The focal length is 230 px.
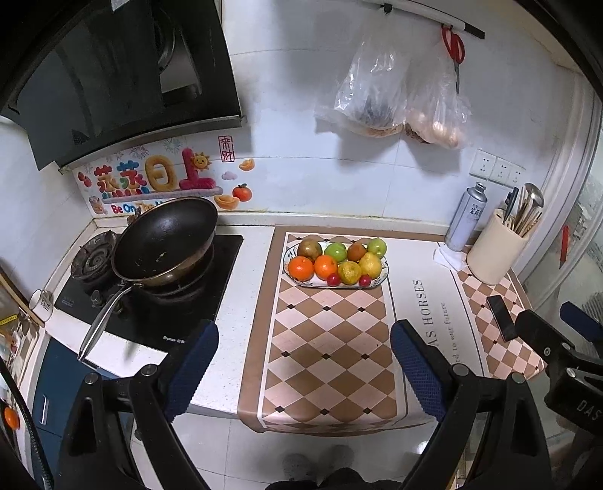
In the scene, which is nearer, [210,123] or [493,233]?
[210,123]

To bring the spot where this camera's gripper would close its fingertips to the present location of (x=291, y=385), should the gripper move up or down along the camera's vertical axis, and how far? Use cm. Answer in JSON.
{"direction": "down", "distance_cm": 22.2}

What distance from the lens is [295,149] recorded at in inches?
22.86

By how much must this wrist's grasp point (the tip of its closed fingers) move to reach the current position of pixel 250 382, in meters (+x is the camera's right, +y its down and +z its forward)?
(-0.105, 0.219, 0.277)

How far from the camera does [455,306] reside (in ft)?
1.734

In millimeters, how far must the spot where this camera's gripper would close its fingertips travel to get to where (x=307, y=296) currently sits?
437

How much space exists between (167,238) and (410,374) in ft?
2.275

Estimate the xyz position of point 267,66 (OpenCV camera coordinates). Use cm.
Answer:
(-8.6, -45.4, 41.0)

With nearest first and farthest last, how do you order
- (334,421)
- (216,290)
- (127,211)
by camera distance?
(334,421)
(216,290)
(127,211)

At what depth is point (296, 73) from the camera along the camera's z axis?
42.5 centimetres

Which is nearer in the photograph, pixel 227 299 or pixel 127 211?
pixel 227 299

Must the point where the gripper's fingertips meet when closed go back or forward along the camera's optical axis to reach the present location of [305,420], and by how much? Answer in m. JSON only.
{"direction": "forward", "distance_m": 0.226}

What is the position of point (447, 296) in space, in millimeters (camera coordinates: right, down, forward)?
(407, 115, 552)

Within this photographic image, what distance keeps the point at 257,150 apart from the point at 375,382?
2.102 feet

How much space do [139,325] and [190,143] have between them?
52.6 cm

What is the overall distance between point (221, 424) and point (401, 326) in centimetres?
127.3

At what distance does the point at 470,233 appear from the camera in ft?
2.039

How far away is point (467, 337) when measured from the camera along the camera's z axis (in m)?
0.457

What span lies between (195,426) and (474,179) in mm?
1665

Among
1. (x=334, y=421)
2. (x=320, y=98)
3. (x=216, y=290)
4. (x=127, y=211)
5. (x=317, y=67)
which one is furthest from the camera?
(x=127, y=211)

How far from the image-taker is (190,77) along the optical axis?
0.340 metres

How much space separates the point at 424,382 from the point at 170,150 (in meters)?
0.773

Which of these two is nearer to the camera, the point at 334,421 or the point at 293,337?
the point at 334,421

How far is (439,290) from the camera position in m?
0.568

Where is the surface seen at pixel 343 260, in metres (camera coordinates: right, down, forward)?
(0.106, 0.011, 0.603)

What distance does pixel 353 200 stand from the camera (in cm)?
68.9

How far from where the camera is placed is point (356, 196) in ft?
2.220
